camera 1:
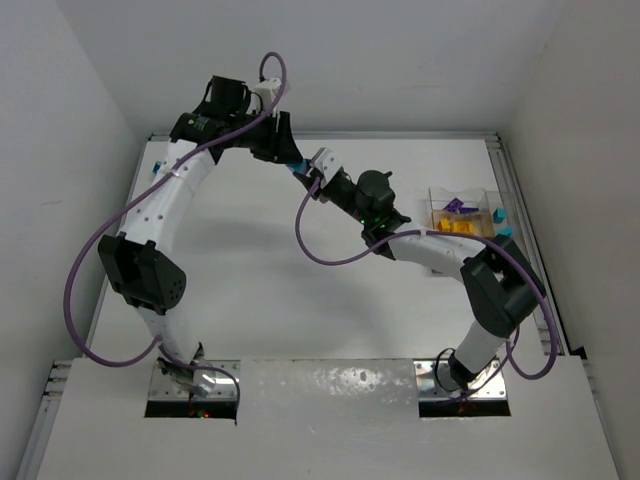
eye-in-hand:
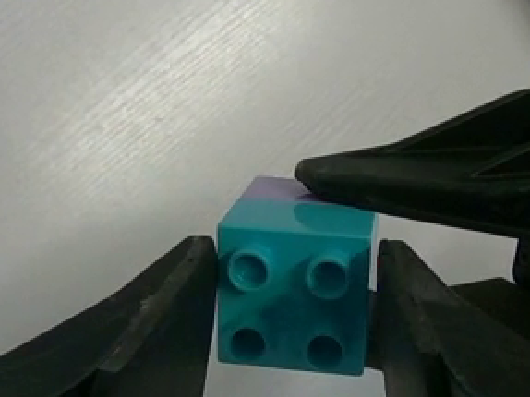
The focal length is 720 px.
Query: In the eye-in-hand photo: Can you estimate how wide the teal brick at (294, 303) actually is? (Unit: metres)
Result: approximately 0.031 metres
